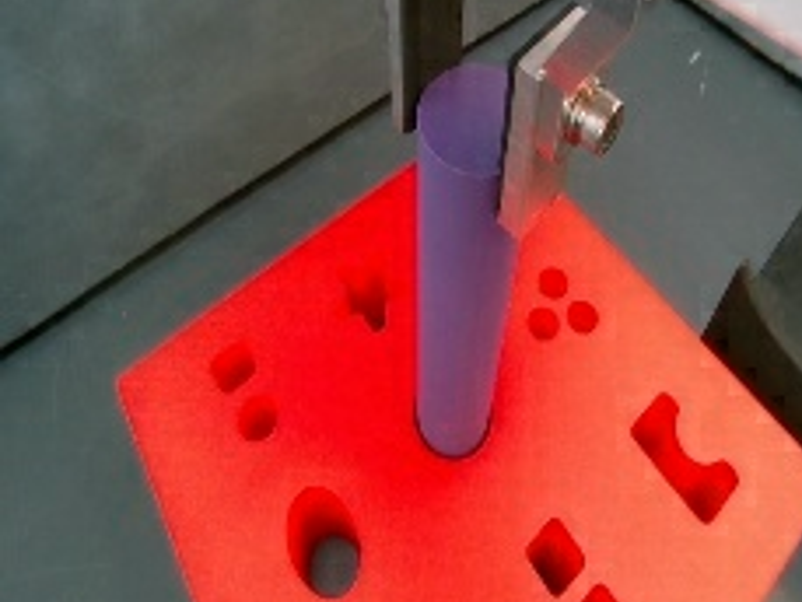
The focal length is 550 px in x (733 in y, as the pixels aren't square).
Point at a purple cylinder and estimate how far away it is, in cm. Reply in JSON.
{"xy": [464, 260], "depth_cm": 15.6}
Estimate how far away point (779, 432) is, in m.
0.243
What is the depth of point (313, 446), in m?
0.239
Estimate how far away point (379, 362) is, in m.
0.259
